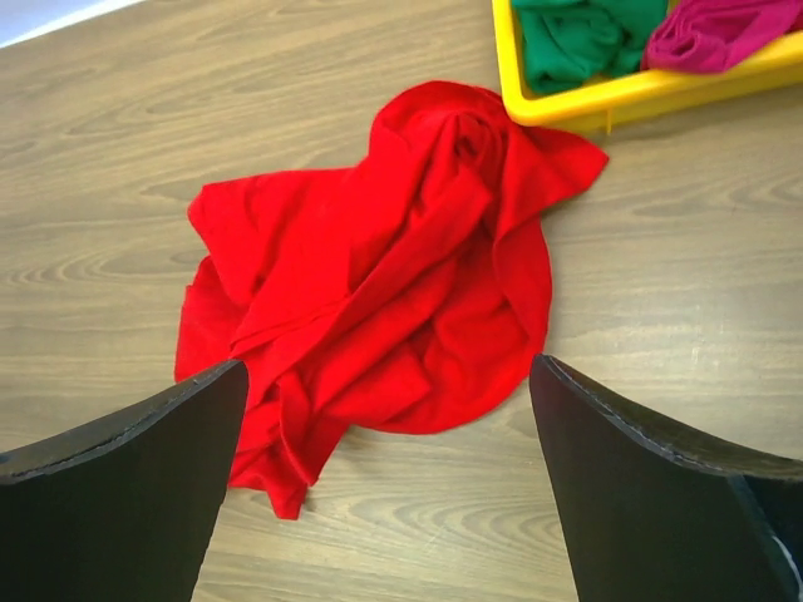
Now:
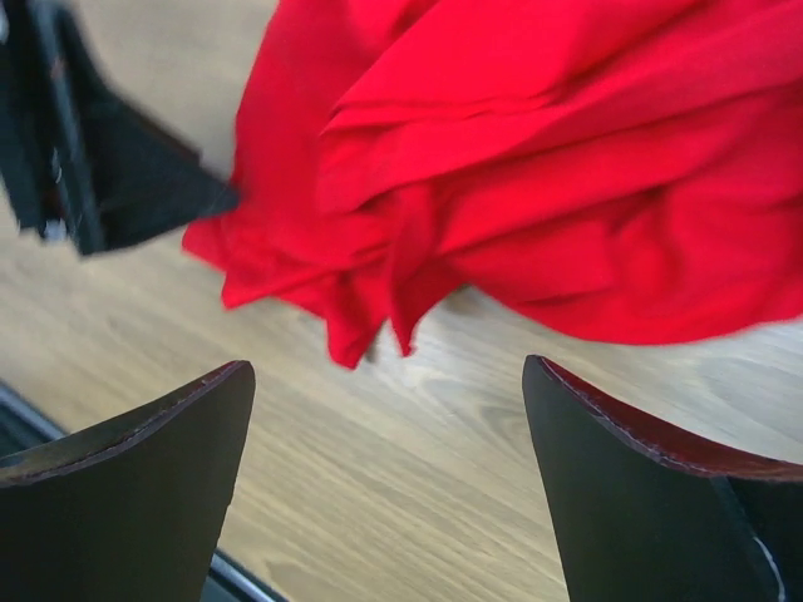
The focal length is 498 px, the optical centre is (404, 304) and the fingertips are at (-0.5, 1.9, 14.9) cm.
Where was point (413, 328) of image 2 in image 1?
[321, 470]
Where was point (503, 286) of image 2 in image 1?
[366, 417]
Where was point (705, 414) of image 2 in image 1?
[528, 452]
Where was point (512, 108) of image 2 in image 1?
[333, 309]
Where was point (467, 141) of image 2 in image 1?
[307, 338]
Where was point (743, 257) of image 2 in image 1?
[492, 345]
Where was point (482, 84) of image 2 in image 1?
[310, 302]
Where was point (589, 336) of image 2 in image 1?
[436, 429]
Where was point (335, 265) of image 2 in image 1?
[261, 444]
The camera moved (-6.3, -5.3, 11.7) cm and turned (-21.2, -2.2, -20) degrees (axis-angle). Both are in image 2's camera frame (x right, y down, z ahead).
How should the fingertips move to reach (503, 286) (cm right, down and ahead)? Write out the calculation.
Same point in image 1: (366, 417)
Lens distortion: small
With the camera's turn undone = (366, 417) rotated by (21.2, 2.2, 20) degrees = (381, 218)
Shift in x = 381 − 503 = -122 px
Pixels from centre = 381 − 404 = -23 px
Depth = (focal length × move right − pixels from centre × move ahead) / shift = (498 × (-6.3) − (-23) × 11.7) / (-122) = (-3137.4 − (-269.1)) / (-122) = -2868.3 / (-122) = 23.5 cm
Right of the camera = (x − centre x) × depth / focal length = (503 − 404) × 23.5 / 498 = 4.7 cm
Down from the camera = (y − centre y) × depth / focal length = (286 − 304) × 23.5 / 498 = -0.8 cm
Offset = (right, down, depth) − fingertips = (4.7, -0.8, 23.5) − (-0.5, 1.9, 14.9) = (5.2, -2.7, 8.6) cm
Would the fingertips close on that exact spot? no
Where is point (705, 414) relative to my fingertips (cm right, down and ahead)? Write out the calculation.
Same point in image 1: (528, 452)
Lens distortion: small
With the camera's turn undone = (528, 452) rotated by (21.2, 2.2, 20) degrees = (517, 303)
Shift in x = 517 − 705 = -188 px
Pixels from centre = 517 − 404 = 113 px
Depth = (focal length × move right − pixels from centre × move ahead) / shift = (498 × (-6.3) − 113 × 11.7) / (-188) = (-3137.4 − 1322.1) / (-188) = -4459.5 / (-188) = 23.7 cm
Right of the camera ≈ 14.5 cm
Down from the camera ≈ 5.3 cm
Offset = (right, down, depth) − fingertips = (14.5, 5.3, 23.7) − (-0.5, 1.9, 14.9) = (15.0, 3.4, 8.8) cm
Would the fingertips close on that exact spot? no
